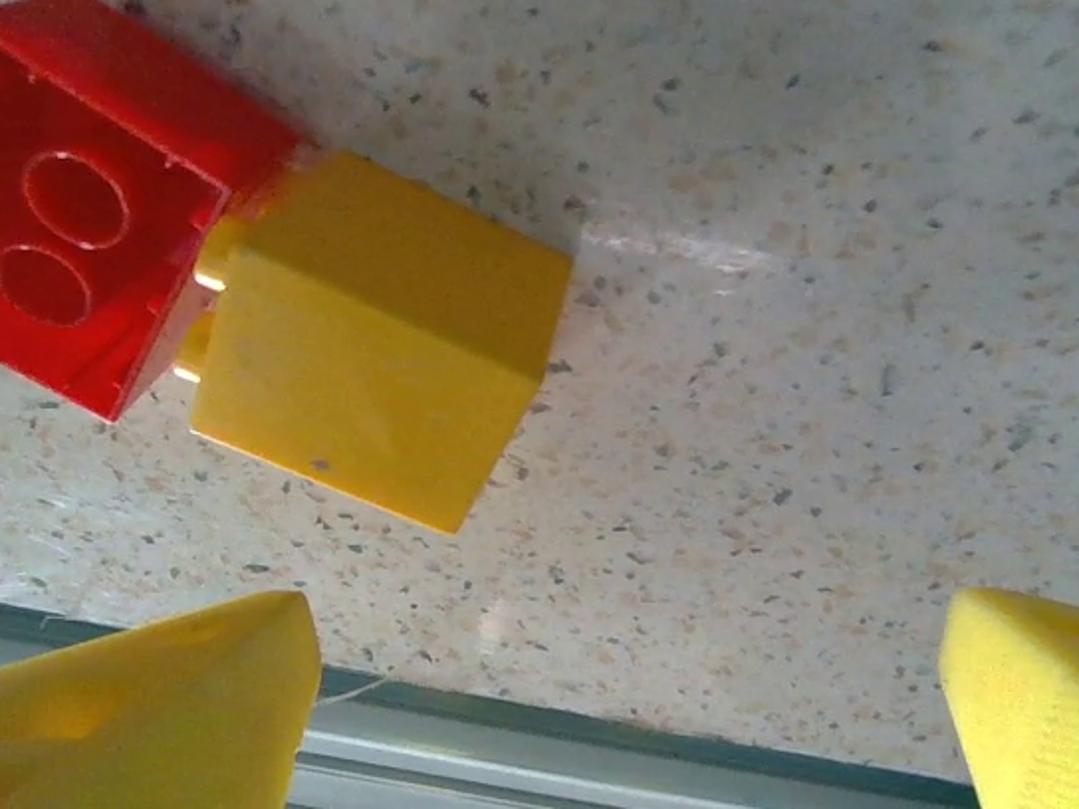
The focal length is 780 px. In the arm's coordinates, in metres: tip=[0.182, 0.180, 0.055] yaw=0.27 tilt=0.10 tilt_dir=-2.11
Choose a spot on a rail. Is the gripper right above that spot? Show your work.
Rail: pixel (613, 766)
Where the gripper would land: (645, 406)
Gap right in the picture ≈ -0.007 m
Gap up in the picture ≈ -0.120 m
Picture right, in the arm's axes = (cos(yaw), sin(yaw)) = (cos(0.27), sin(0.27)) = (0.964, 0.267)
Picture up, in the arm's axes = (-sin(yaw), cos(yaw)) = (-0.267, 0.964)
Move = gap right · picture right + gap up · picture up = -0.007 · (0.964, 0.267) + (-0.120) · (-0.267, 0.964) = (0.025, -0.118) m
Target = tip + move = (0.182, 0.180) + (0.025, -0.118) = (0.207, 0.062) m
Distance to move = √(0.025² + (-0.118)²) = 0.121 m
Lined up (within 0.02 m)? 0.121 ≥ 0.02, so no
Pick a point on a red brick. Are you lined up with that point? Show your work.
Red brick: pixel (98, 195)
Where the gripper would land: (645, 406)
Gap right in the picture ≈ -0.067 m
Gap up in the picture ≈ 0.044 m
Picture right, in the arm's axes = (cos(yaw), sin(yaw)) = (cos(0.27), sin(0.27)) = (0.964, 0.267)
Picture up, in the arm's axes = (-sin(yaw), cos(yaw)) = (-0.267, 0.964)
Move = gap right · picture right + gap up · picture up = -0.067 · (0.964, 0.267) + 0.044 · (-0.267, 0.964) = (-0.076, 0.025) m
Target = tip + move = (0.182, 0.180) + (-0.076, 0.025) = (0.106, 0.205) m
Distance to move = √((-0.076)² + 0.025²) = 0.080 m
Lined up (within 0.02 m)? 0.080 ≥ 0.02, so no
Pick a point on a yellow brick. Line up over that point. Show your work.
Yellow brick: pixel (375, 363)
Where the gripper would land: (645, 406)
Gap right in the picture ≈ -0.031 m
Gap up in the picture ≈ 0.028 m
Picture right, in the arm's axes = (cos(yaw), sin(yaw)) = (cos(0.27), sin(0.27)) = (0.964, 0.267)
Picture up, in the arm's axes = (-sin(yaw), cos(yaw)) = (-0.267, 0.964)
Move = gap right · picture right + gap up · picture up = -0.031 · (0.964, 0.267) + 0.028 · (-0.267, 0.964) = (-0.037, 0.019) m
Target = tip + move = (0.182, 0.180) + (-0.037, 0.019) = (0.145, 0.199) m
Distance to move = √((-0.037)² + 0.019²) = 0.042 m
Lined up before the move (within 0.02 m)? 0.042 ≥ 0.02, so no
